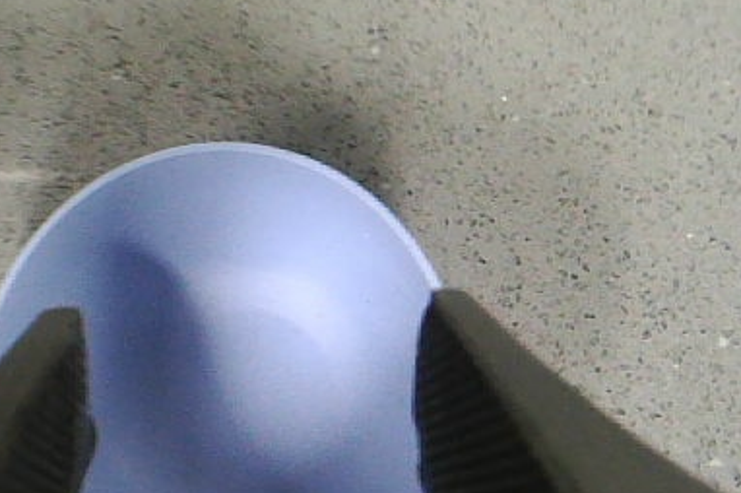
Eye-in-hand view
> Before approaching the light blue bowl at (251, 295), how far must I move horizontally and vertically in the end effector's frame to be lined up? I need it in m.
right 0.001 and down 0.117
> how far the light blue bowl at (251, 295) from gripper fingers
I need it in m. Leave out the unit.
0.237
